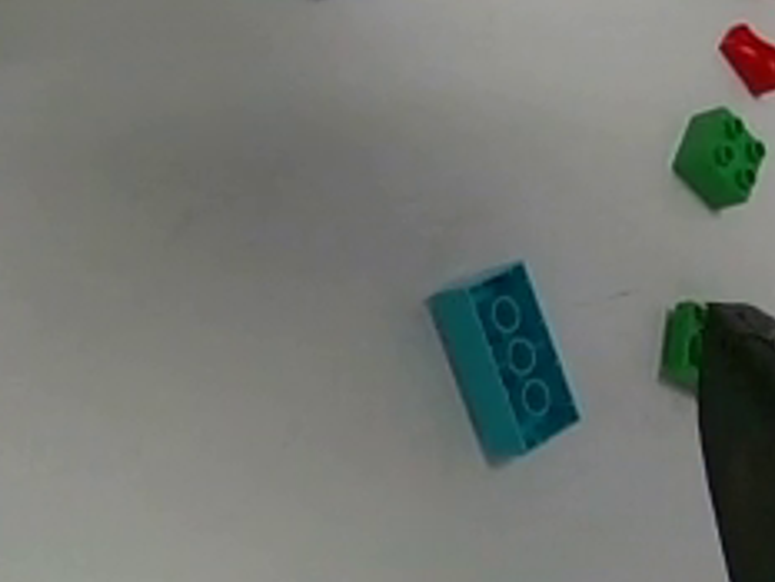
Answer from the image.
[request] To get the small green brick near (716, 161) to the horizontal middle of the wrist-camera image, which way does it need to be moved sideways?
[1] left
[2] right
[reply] [1] left
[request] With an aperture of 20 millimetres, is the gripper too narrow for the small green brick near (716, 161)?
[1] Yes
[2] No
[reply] [1] Yes
